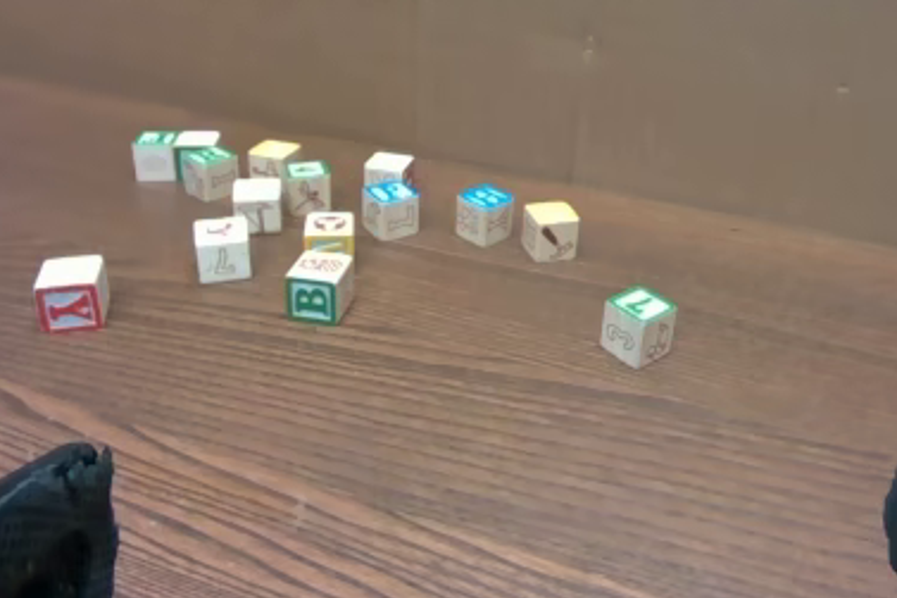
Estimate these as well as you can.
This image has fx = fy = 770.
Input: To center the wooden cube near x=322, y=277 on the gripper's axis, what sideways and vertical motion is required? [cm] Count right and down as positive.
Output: (-11.3, 14.6)
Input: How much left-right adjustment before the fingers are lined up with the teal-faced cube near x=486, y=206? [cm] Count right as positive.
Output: -2.5
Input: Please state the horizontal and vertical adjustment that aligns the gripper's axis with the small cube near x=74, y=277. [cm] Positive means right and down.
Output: (-24.3, 13.7)
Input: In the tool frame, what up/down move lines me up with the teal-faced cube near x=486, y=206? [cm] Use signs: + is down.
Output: 15.0
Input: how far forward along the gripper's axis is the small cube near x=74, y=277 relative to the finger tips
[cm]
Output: 28.8
